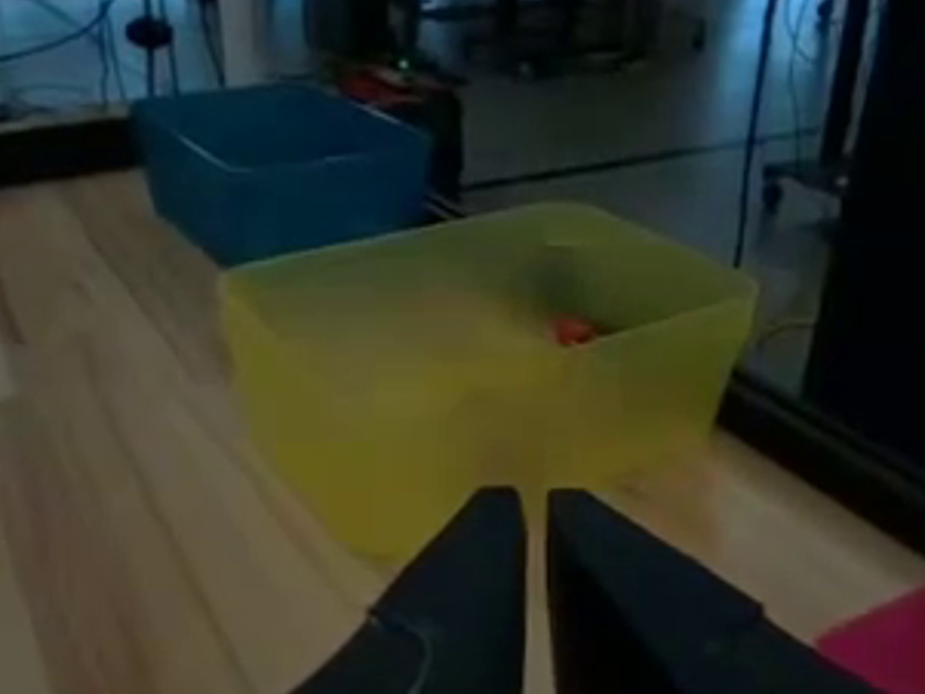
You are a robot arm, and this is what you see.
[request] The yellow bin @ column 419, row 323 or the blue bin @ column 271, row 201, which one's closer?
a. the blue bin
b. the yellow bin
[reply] b. the yellow bin
